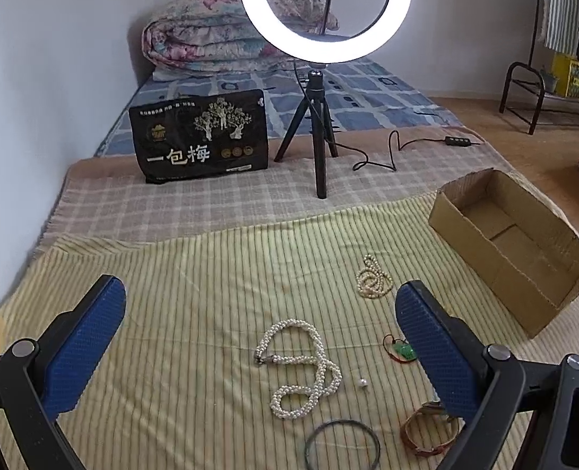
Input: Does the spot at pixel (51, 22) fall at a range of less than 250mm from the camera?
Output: No.
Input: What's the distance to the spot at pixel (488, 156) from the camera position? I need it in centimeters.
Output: That's 63.3cm.
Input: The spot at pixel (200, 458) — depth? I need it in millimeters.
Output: Close to 242mm.
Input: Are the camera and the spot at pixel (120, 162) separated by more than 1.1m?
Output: No.
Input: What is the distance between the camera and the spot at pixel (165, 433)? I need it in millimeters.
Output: Estimated at 255mm.
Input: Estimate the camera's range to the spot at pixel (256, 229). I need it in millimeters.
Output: Looks like 464mm.
